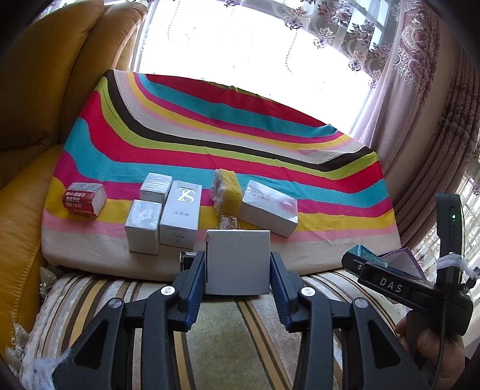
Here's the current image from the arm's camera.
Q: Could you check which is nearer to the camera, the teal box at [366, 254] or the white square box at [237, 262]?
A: the white square box
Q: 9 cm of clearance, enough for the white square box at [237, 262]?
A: yes
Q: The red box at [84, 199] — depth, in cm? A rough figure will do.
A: roughly 17 cm
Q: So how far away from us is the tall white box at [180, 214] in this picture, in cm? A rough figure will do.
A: roughly 20 cm
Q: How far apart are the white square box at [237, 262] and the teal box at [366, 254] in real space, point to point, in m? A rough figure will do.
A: roughly 0.16 m
